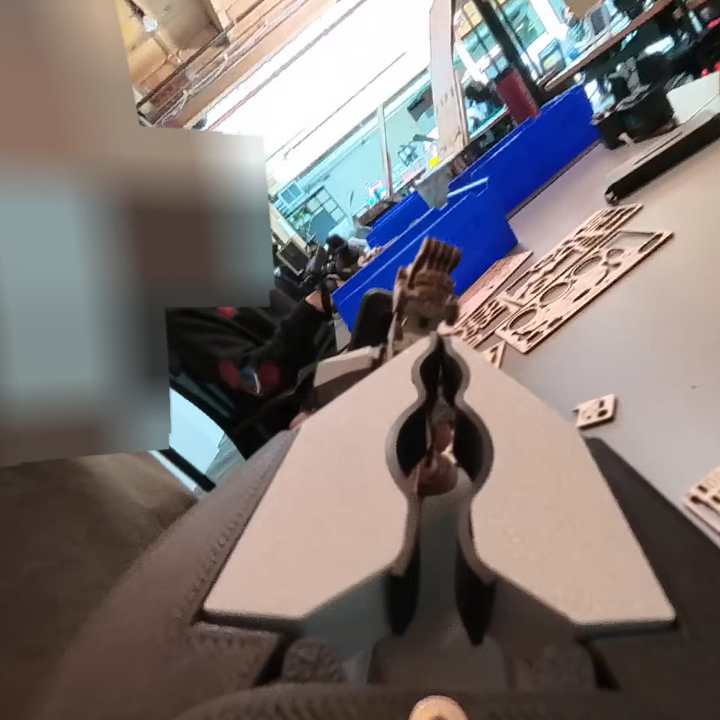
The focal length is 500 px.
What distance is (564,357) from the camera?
37.2 centimetres

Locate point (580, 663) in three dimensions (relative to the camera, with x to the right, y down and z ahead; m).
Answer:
(0.026, 0.036, 0.053)

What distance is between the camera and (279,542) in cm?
7.5

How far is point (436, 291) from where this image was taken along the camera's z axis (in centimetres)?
17.0

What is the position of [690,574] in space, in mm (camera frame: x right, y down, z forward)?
(46, 30, 61)

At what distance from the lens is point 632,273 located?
39.9 centimetres

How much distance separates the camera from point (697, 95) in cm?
68.3

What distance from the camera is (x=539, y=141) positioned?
3.055 feet

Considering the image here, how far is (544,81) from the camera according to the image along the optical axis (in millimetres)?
4202

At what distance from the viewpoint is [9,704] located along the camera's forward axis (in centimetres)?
19.0

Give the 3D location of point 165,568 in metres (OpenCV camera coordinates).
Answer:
(-0.026, 0.029, 0.074)

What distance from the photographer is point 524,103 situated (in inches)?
45.08
